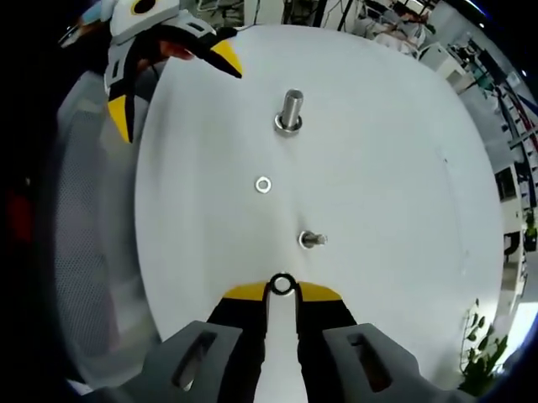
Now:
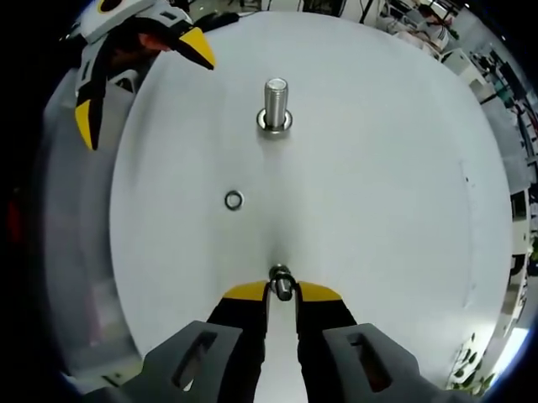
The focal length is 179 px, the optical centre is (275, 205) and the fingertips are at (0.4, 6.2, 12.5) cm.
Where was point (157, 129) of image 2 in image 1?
[180, 129]
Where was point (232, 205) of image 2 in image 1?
[261, 190]
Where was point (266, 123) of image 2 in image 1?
[282, 124]
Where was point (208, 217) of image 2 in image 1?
[232, 210]
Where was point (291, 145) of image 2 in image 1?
[301, 144]
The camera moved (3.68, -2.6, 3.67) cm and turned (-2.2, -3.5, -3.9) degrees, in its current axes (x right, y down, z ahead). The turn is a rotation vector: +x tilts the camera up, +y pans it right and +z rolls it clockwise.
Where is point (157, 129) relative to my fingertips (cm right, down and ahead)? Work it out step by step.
Same point in image 1: (180, 129)
Lens distortion: too large to triangulate
Depth ≈ 17.9 cm
Right of the camera ≈ -15.2 cm
Down from the camera ≈ -9.8 cm
From the fingertips = (right, down, depth) − fingertips = (-15.2, -9.8, 17.9) − (0.4, 6.2, 12.5) = (-15.6, -16.0, 5.4) cm
Would the fingertips close on that exact spot? no
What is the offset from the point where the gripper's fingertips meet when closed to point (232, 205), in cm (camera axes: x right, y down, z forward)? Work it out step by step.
Same point in image 1: (261, 190)
Lens distortion: small
With the camera's turn undone = (261, 190) rotated by (2.2, 3.5, 3.9) degrees = (273, 183)
Parallax in x = 273 − 232 = 41 px
Pixels from centre = 273 − 275 = -2 px
Depth = (focal length × move right − pixels from centre × move ahead) / parallax = (179 × 3.68 − (-2) × 3.67) / 41 = (658.72 − (-7.34)) / 41 = 666.06 / 41 = 16.2 cm
Right of the camera = (x − centre x) × depth / focal length = (232 − 275) × 16.2 / 179 = -3.9 cm
Down from the camera = (y − centre y) × depth / focal length = (205 − 205) × 16.2 / 179 = 0.0 cm
From the fingertips = (right, down, depth) − fingertips = (-3.9, 0.0, 16.2) − (0.4, 6.2, 12.5) = (-4.3, -6.2, 3.7) cm
Would the fingertips close on that exact spot? no
